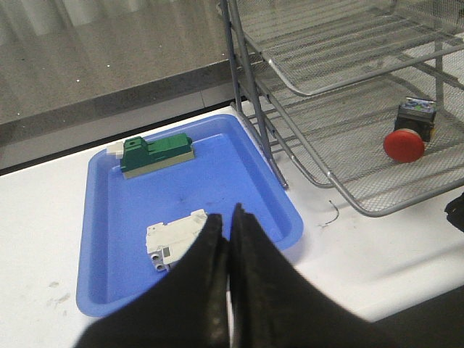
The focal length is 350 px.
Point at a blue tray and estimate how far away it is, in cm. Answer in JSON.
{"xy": [228, 173], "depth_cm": 53.9}
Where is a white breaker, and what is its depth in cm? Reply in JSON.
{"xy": [170, 239], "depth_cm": 40.8}
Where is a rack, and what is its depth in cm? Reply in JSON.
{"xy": [334, 65], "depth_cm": 42.3}
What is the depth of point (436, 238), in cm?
38.4
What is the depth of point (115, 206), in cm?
52.7
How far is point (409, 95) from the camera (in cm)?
58.6
